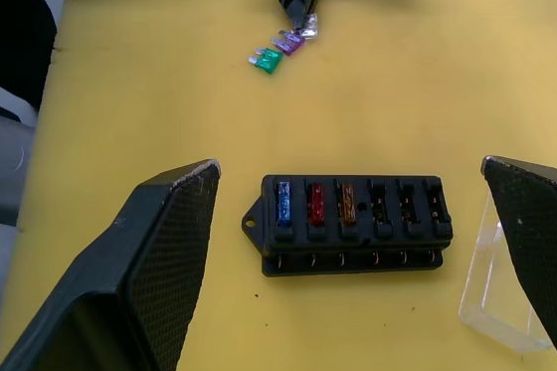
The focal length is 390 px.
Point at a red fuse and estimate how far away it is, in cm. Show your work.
Location: (315, 216)
Endpoints: (316, 184), (316, 226)
Apparent size = 226 − 184 = 42 px
Real size ≈ 2.0 cm
Depth = focal length × real size ÷ apparent size = 390 × 2.0 ÷ 42 = 18.6 cm
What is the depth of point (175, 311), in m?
0.071
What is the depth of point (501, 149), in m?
0.248
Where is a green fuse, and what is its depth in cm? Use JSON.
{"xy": [268, 60], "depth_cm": 25.0}
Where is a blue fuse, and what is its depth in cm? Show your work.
Location: (282, 186)
Endpoints: (283, 182), (283, 226)
Apparent size = 226 − 182 = 44 px
Real size ≈ 2.1 cm
Depth = focal length × real size ÷ apparent size = 390 × 2.1 ÷ 44 = 18.6 cm
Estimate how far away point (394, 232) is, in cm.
18.3
